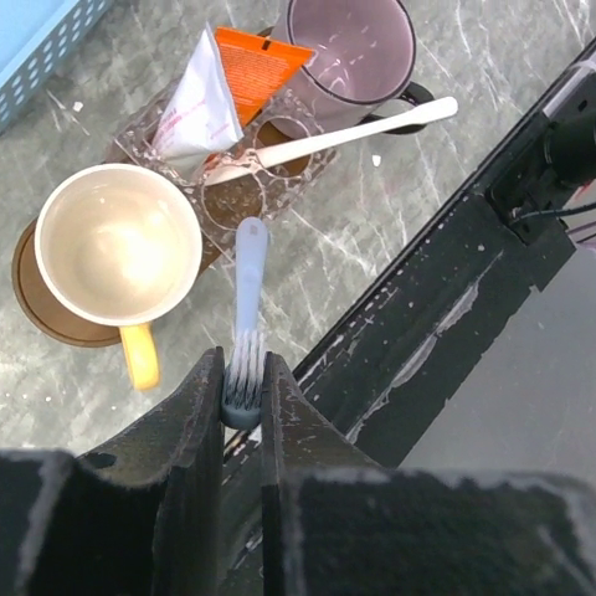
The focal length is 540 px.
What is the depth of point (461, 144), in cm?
49.5
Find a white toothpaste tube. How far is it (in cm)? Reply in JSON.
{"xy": [200, 130], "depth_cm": 25.1}
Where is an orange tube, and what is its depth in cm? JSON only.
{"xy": [262, 61], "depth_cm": 25.5}
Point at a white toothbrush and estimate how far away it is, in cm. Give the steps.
Location: (441, 108)
Endpoints: (205, 175), (457, 103)
Size in the image = sqrt((457 - 205)**2 + (175 - 103)**2) = 262 px
Actual size ~ 14.1 cm
Distance = focal length * actual size / size in the image = 540 * 14.1 / 262 = 29.1 cm
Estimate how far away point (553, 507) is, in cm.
3.3
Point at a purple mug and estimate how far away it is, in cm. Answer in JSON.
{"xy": [358, 31], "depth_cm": 37.2}
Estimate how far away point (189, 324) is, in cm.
40.5
